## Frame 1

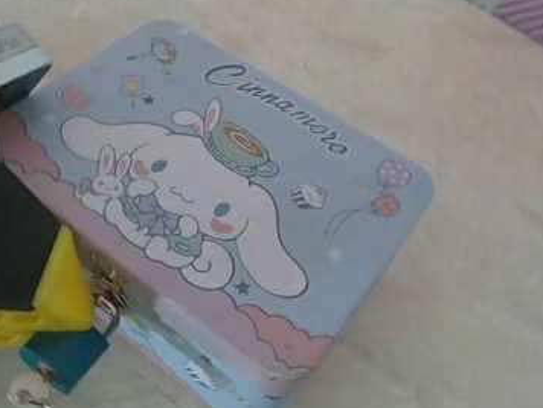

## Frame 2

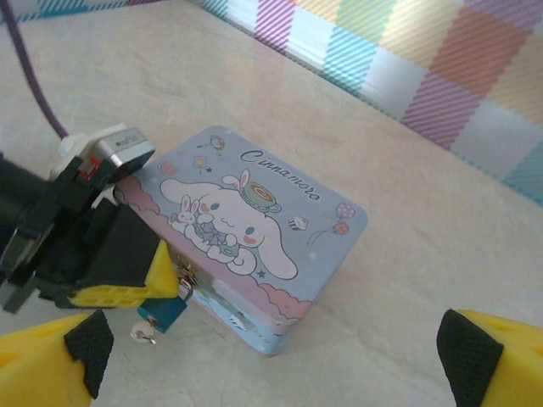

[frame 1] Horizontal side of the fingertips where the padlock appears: left
